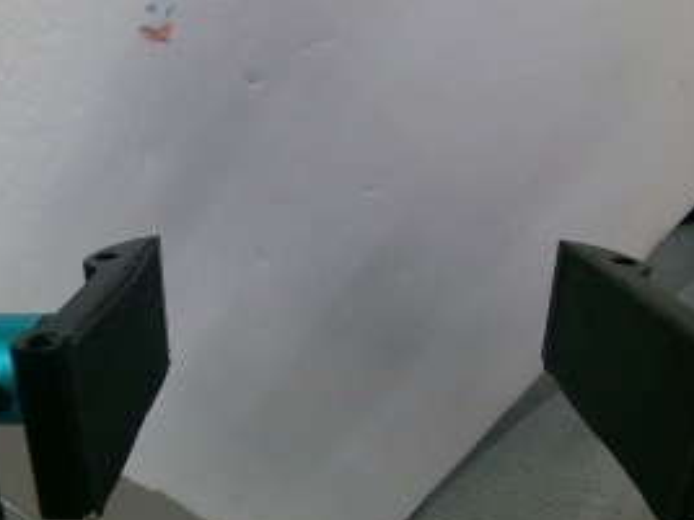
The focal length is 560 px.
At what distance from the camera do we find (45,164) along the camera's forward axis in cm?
15.4

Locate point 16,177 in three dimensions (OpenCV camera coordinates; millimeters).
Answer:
(-96, -24, 155)

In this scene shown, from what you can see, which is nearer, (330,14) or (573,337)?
(573,337)

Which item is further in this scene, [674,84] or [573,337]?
[674,84]

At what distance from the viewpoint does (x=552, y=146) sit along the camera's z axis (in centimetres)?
14.9

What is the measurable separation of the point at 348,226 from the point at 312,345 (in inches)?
1.45

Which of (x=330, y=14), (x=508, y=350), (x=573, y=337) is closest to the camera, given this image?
(x=573, y=337)

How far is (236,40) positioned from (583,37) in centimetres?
8.8

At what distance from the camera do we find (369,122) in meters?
0.149

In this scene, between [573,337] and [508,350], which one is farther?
[508,350]

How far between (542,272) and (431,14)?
0.075 meters

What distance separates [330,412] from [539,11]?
12.3 cm

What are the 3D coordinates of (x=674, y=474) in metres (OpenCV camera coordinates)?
(0.041, 0.027, 0.075)

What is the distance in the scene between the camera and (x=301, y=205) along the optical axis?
6.10 inches

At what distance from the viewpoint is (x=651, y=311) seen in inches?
3.15

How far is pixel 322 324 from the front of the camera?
0.535ft

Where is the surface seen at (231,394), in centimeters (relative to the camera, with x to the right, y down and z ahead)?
(-3.5, 4.1, 16.9)

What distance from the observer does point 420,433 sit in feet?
0.558

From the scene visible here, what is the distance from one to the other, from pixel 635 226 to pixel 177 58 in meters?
0.130

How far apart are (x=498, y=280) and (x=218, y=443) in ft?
0.320

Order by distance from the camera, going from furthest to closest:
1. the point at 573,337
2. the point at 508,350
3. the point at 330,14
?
the point at 508,350 > the point at 330,14 > the point at 573,337

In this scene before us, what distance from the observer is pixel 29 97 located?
0.491 ft

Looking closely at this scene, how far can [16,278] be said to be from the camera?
16.3 centimetres
